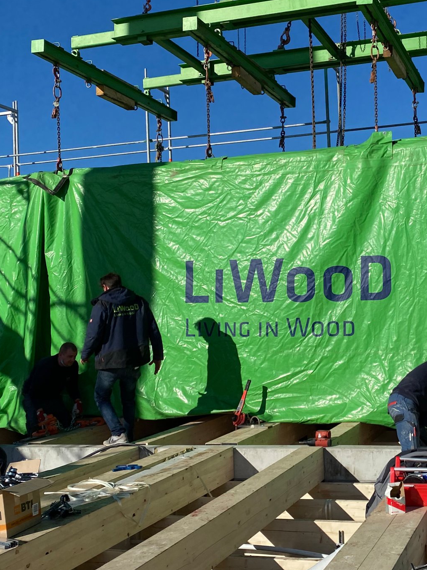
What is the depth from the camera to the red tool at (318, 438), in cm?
547.7
